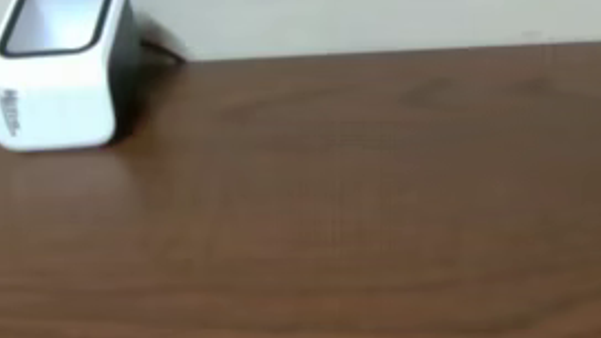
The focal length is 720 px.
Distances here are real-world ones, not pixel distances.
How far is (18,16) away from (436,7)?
318 mm

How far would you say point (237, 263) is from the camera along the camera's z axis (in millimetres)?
392

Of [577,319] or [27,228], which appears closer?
[577,319]

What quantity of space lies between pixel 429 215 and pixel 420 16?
24.2 centimetres

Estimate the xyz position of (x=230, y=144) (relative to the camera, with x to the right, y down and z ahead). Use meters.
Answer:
(-0.046, -0.017, 0.505)

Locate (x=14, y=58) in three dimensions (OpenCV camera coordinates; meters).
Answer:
(-0.190, -0.075, 0.508)

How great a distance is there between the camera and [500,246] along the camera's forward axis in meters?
0.375

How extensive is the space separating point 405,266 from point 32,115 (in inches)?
11.22

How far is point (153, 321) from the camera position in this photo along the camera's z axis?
1.191 ft

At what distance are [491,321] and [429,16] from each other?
1.076 ft

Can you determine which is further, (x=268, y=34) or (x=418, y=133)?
(x=268, y=34)

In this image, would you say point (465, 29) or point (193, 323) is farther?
point (465, 29)

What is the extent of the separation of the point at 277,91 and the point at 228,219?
16.6 cm

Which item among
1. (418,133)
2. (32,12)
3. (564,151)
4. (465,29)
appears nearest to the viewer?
(564,151)

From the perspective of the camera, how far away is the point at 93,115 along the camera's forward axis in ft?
1.663

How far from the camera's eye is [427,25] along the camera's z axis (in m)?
0.595

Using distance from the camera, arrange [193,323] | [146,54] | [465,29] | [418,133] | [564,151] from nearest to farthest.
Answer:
[193,323], [564,151], [418,133], [465,29], [146,54]

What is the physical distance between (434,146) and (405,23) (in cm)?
16.6

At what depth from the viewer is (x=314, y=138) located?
0.498 m

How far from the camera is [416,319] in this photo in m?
0.339

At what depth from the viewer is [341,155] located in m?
0.473

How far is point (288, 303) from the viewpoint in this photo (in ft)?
1.183

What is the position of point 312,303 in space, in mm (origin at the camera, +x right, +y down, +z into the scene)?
(7, 66, 358)
